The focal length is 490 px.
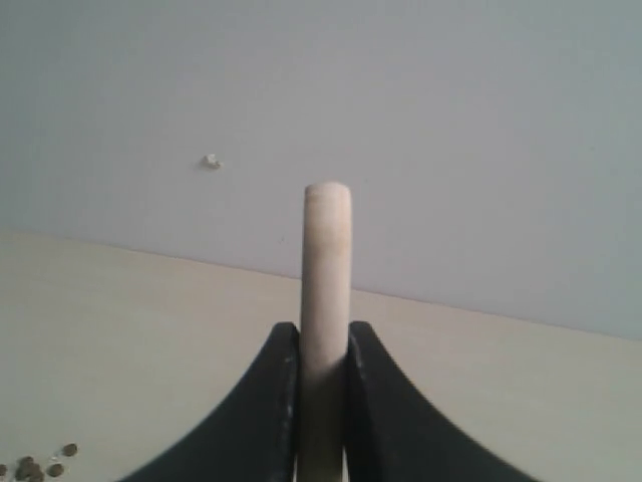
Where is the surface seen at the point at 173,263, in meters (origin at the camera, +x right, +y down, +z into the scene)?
(-0.174, 0.049, 0.589)

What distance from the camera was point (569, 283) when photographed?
0.466 m

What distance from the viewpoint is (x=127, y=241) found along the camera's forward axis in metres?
0.626

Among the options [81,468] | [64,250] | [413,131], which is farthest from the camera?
[64,250]

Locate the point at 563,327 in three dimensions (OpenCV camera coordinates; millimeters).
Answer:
(232, 101, 475)

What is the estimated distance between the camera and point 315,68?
18.87 inches

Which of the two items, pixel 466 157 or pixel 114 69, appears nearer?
pixel 466 157

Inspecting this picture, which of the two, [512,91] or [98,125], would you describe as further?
[98,125]

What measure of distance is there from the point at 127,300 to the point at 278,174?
20.2cm

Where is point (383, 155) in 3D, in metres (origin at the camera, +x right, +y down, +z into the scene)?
(0.063, -0.065, 0.484)

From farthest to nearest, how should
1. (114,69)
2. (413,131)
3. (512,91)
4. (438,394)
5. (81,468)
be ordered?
(114,69) > (413,131) > (512,91) > (438,394) > (81,468)

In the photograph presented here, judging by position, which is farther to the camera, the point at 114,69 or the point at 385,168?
the point at 114,69

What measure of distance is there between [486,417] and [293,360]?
1.038 feet

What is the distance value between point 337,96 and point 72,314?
33.1 centimetres

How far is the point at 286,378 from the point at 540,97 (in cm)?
40.8

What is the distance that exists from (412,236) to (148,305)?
27.4 cm

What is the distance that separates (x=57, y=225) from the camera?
0.655 m

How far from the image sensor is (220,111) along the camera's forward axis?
1.733ft

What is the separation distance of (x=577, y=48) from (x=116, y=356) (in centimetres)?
45.6

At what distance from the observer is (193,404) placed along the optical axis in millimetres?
368

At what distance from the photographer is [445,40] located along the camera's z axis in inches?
17.03

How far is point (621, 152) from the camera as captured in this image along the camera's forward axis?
1.370ft

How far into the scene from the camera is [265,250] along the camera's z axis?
1.849ft
